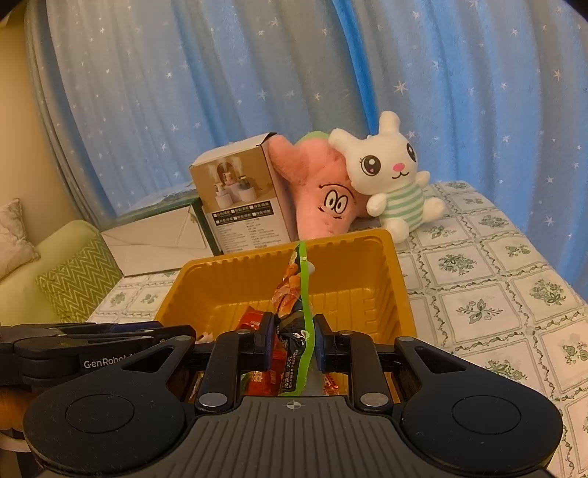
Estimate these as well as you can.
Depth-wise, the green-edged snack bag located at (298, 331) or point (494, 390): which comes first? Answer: Point (494, 390).
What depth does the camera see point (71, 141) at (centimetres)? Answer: 93.2 cm.
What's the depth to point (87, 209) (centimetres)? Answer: 115.3 cm.
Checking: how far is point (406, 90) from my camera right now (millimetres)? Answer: 448 mm.
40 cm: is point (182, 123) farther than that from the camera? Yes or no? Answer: Yes.
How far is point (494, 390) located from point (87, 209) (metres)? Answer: 1.616 m.
